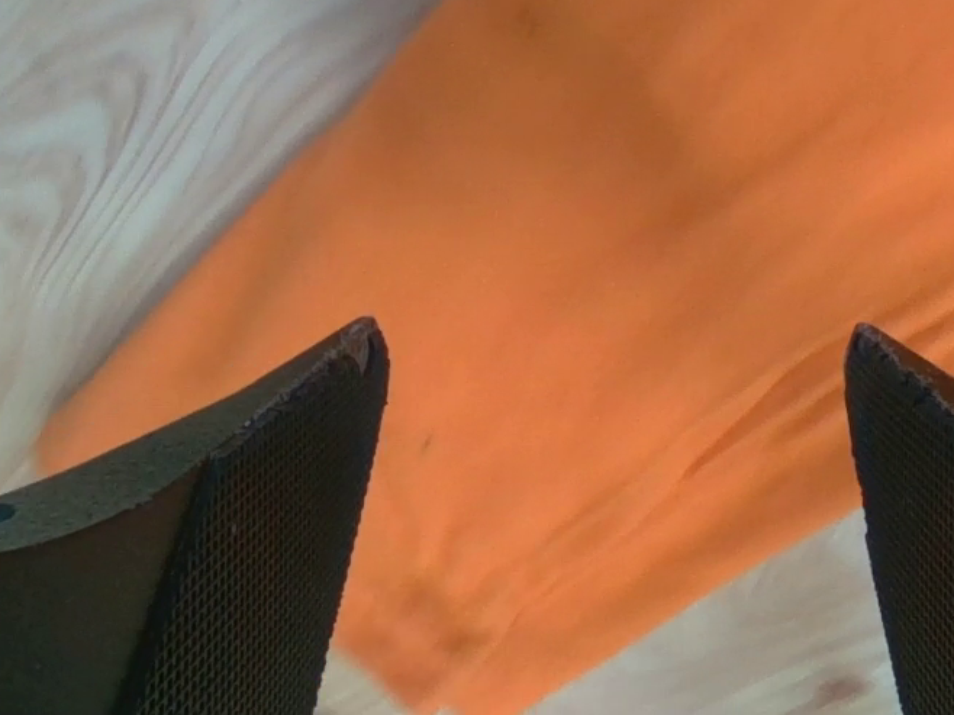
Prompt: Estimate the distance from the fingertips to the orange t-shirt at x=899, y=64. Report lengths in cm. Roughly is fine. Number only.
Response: 8

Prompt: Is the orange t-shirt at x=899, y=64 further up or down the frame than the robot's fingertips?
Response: up

